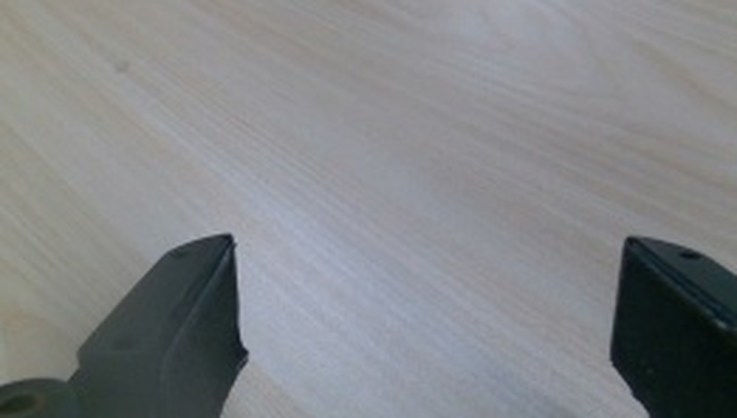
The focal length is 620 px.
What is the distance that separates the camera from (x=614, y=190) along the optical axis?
0.165 metres

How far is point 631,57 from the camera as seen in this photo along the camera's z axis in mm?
192

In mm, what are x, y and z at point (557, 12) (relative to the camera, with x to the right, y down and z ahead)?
(64, -66, 209)

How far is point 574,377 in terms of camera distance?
137mm

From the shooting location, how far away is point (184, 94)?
21.3 cm

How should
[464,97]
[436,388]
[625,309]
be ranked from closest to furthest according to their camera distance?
[625,309]
[436,388]
[464,97]

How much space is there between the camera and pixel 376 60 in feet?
0.682

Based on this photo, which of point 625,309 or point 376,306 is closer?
point 625,309

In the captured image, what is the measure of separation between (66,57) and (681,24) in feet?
0.715

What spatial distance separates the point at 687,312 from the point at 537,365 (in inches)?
2.56

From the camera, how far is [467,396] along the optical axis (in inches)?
5.43

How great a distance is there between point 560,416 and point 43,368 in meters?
0.130

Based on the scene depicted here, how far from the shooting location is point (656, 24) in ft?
0.653

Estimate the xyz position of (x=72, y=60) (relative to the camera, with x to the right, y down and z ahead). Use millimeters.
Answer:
(-112, -56, 234)

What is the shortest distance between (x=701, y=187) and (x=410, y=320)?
0.085 metres

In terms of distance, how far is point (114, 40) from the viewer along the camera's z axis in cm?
23.7

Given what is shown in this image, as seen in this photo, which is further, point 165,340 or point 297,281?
point 297,281

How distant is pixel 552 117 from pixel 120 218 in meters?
0.132

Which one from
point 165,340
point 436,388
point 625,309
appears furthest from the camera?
point 436,388

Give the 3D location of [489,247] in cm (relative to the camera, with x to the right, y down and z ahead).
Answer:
(3.2, 1.0, 16.0)

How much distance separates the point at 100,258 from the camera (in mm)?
177

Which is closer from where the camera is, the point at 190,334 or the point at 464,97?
the point at 190,334

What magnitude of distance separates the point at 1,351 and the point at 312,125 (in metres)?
0.108
